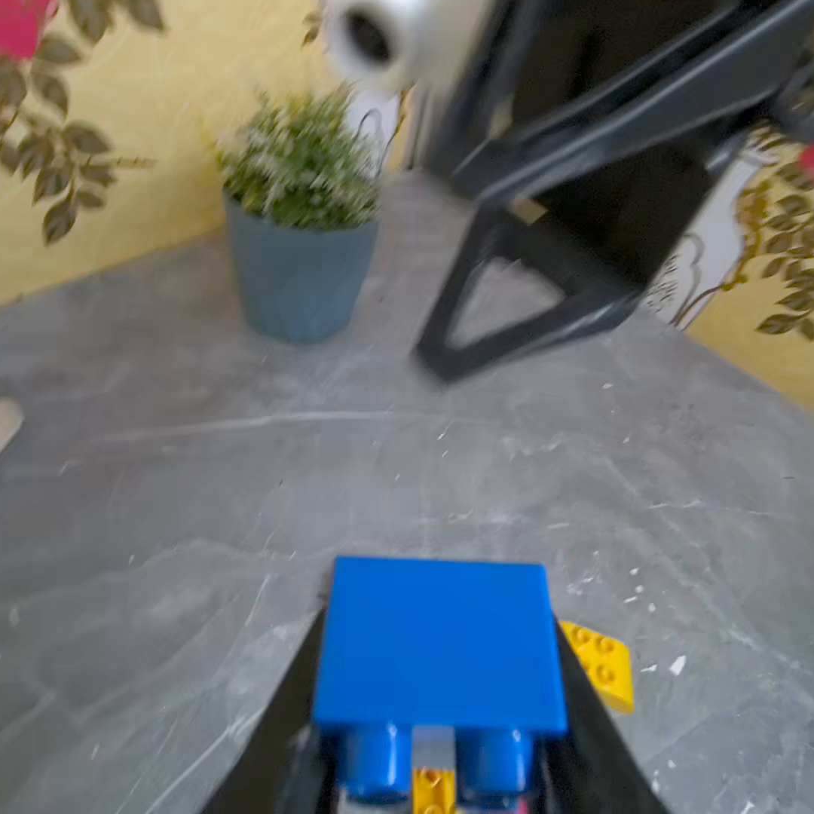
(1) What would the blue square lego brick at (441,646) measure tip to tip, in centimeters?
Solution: 3.0
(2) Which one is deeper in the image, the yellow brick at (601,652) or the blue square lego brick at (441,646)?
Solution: yellow brick
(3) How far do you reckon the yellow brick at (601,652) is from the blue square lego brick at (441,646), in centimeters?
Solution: 30.7
